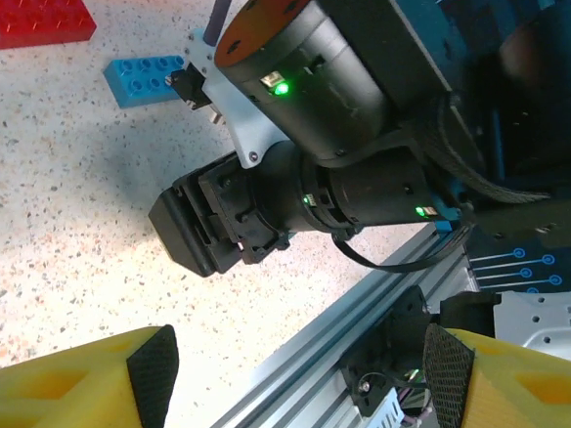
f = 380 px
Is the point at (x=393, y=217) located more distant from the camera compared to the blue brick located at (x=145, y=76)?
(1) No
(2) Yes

(1) No

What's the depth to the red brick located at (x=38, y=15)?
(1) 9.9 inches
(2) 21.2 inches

(1) 9.9 inches

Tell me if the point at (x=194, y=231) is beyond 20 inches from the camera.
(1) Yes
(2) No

(2) No

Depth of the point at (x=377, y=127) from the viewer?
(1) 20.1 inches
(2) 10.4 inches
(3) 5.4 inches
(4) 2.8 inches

(3) 5.4 inches

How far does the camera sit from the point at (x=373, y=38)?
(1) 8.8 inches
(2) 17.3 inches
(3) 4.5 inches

(3) 4.5 inches

